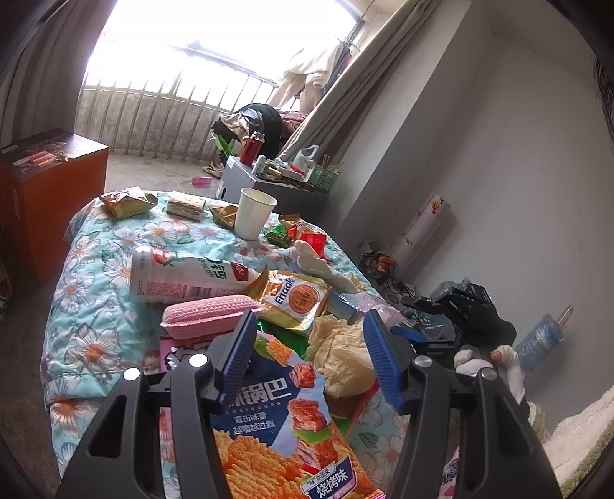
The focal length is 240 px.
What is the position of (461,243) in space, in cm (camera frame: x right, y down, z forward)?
(115.5, -11.4, 148.9)

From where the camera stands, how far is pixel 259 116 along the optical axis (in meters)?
1.383

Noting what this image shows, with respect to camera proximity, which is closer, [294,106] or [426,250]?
[426,250]

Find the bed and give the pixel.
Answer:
(96, 246)

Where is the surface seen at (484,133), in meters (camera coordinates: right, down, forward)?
(1.384, -0.977, 1.249)

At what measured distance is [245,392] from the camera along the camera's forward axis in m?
0.171

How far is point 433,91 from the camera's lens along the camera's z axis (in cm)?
109.1

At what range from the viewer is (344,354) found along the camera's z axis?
21.8 centimetres

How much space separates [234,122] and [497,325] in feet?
5.937

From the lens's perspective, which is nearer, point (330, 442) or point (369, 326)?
point (369, 326)

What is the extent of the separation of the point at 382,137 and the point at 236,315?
1.469 meters

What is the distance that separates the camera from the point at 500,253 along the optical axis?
50.13 inches

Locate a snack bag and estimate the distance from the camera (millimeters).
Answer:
[284, 434], 143 millimeters

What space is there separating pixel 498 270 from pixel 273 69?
102.58 inches

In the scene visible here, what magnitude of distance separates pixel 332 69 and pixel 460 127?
1.147 meters

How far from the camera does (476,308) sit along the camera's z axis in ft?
0.804

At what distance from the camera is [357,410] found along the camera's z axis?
19.9cm

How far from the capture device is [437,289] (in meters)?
1.485
